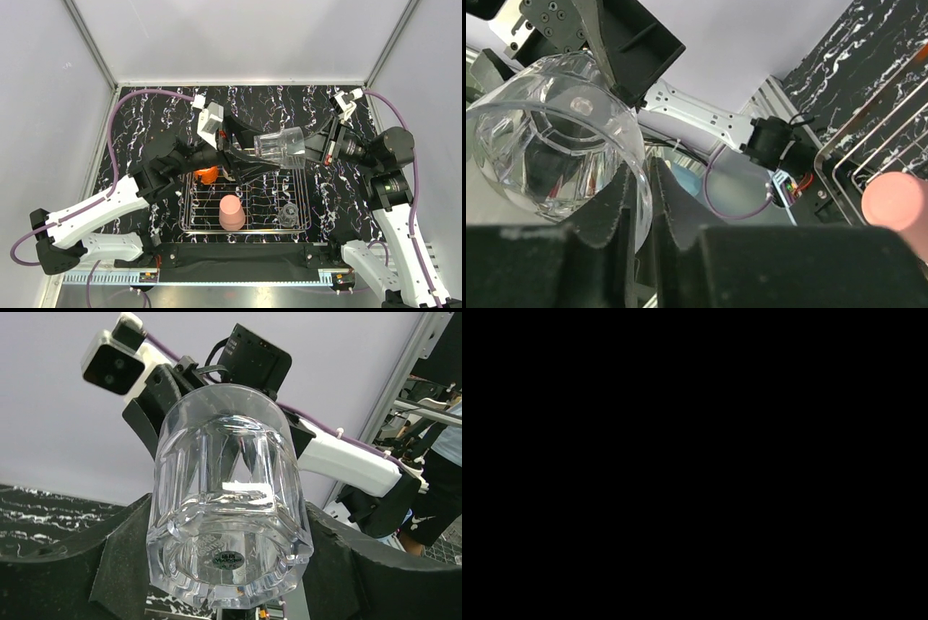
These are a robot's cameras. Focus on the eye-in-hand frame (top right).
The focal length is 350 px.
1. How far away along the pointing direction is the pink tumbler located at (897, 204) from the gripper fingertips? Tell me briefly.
The pink tumbler located at (897, 204): 2.4 inches.
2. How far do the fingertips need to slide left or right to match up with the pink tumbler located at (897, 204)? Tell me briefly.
9.2 inches right to line up with the pink tumbler located at (897, 204).
